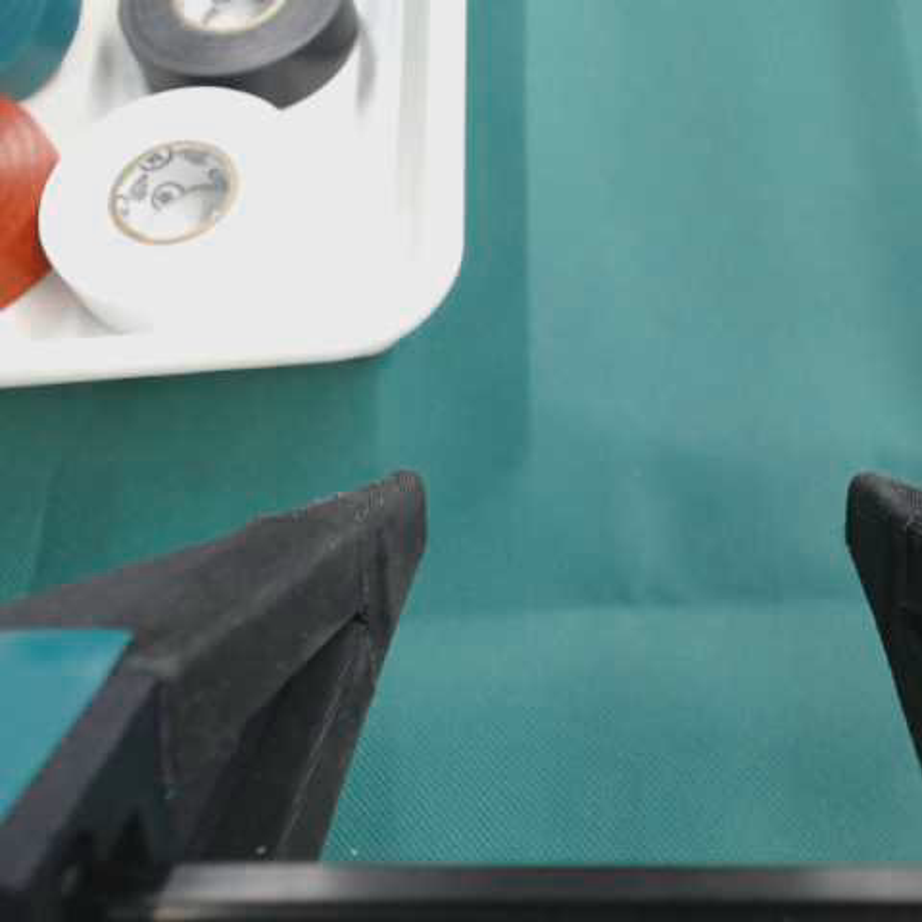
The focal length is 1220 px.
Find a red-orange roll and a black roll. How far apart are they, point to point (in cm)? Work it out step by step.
Red-orange roll: at (31, 164), depth ≈ 34.5 cm
Black roll: at (279, 58), depth ≈ 36.1 cm
Gap across the image ≈ 7.5 cm
Depth gap = 36.1 - 34.5 = 1.6 cm
Distance = √(gap across the image² + depth gap²) = √(7.5² + 1.6²) = 7.7 cm
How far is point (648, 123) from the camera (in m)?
0.367
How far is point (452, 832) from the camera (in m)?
0.272
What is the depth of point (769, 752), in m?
0.276
